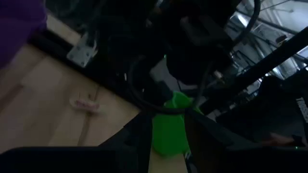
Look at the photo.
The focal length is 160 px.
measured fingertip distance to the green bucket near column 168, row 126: 0.28 metres
